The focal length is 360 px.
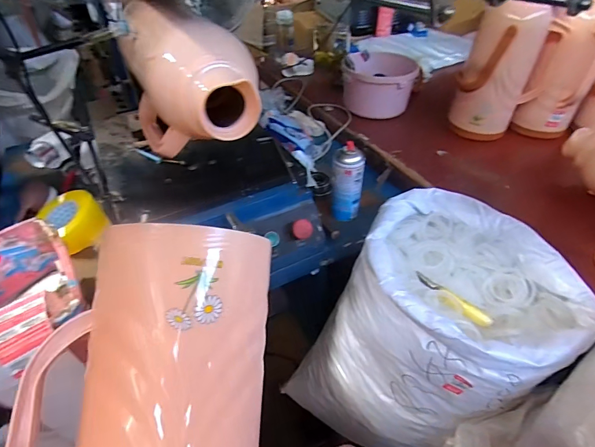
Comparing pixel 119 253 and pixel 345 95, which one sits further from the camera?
pixel 345 95

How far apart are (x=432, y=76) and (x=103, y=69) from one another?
34.49 inches

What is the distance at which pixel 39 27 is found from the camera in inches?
43.54

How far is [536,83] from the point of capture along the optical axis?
0.74m

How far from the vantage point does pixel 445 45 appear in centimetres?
117.8

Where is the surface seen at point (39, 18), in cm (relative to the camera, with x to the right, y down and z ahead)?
(-78.2, -62.0, 109.1)

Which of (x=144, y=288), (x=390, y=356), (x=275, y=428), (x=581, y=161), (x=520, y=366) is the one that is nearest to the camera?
(x=144, y=288)

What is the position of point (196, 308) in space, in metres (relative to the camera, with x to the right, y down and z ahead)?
(-0.077, 0.065, 0.276)

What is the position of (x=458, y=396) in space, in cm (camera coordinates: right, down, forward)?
(24.7, 26.5, 55.2)

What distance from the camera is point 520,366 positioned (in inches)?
18.69

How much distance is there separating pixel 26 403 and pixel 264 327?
0.19 meters

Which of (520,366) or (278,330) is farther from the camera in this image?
(278,330)

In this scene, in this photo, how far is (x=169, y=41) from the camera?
16.31 inches

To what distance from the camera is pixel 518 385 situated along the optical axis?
0.51 metres

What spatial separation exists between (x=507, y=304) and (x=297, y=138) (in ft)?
1.74

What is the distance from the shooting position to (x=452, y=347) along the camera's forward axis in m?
0.52

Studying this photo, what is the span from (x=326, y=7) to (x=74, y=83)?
2.997 ft

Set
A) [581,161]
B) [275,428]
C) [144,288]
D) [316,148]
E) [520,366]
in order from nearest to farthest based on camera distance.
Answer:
[144,288], [520,366], [581,161], [316,148], [275,428]

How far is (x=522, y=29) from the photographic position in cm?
65.7

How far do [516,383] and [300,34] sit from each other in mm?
1335

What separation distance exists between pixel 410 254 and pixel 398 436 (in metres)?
0.34

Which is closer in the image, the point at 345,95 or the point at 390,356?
the point at 390,356

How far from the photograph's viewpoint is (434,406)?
59.0 cm
